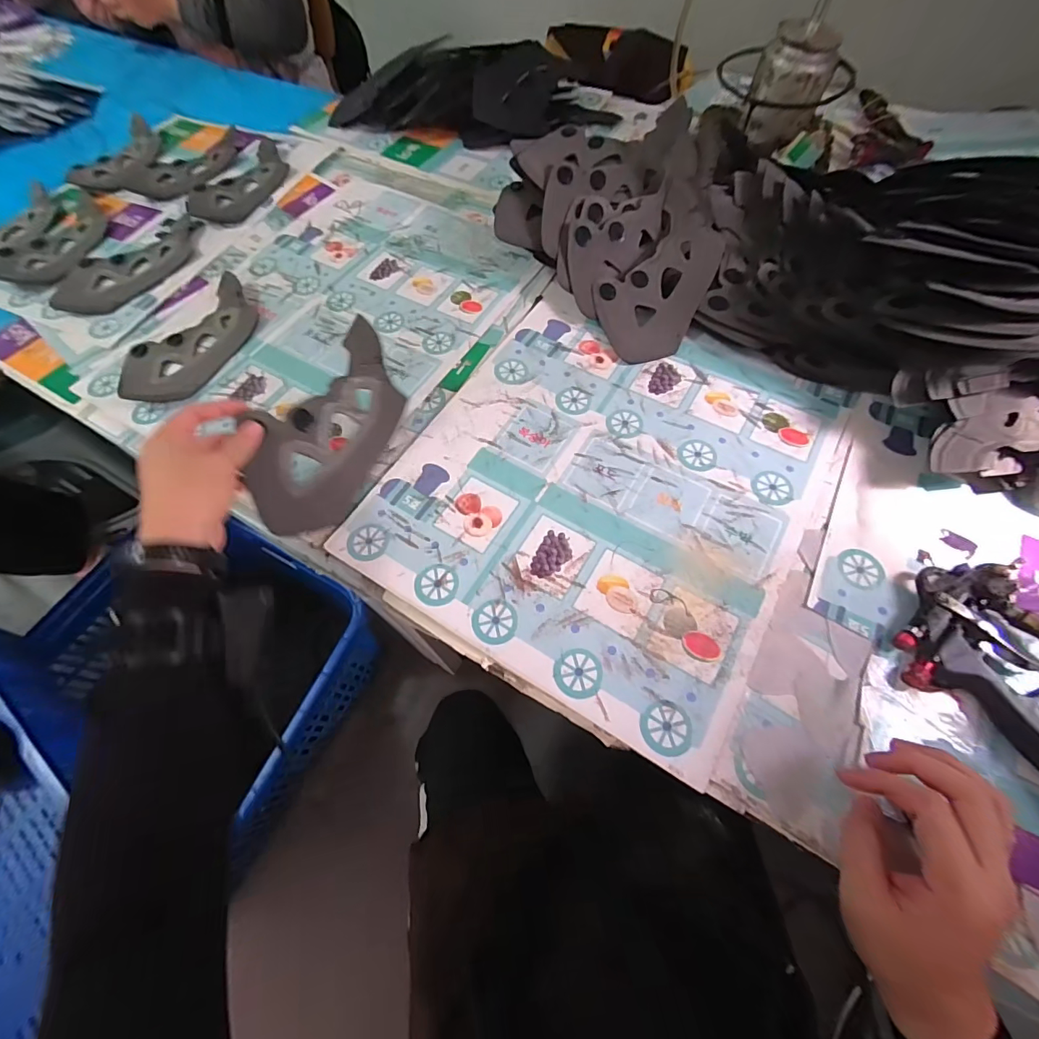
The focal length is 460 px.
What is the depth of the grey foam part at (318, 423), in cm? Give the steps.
Opposite edges: (254, 506), (391, 381)
Physical size ~ 18.7 cm
Size in the image = sqrt((391 - 254)**2 + (506 - 381)**2) = 185 px
Depth = focal length * physical size / size in the image = 460 * 18.7 / 185 = 46.5 cm
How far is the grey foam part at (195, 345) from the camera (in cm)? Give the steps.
Opposite edges: (123, 400), (252, 296)
Physical size ~ 20.7 cm
Size in the image = sqrt((252 - 123)**2 + (400 - 296)**2) = 166 px
Depth = focal length * physical size / size in the image = 460 * 20.7 / 166 = 57.4 cm
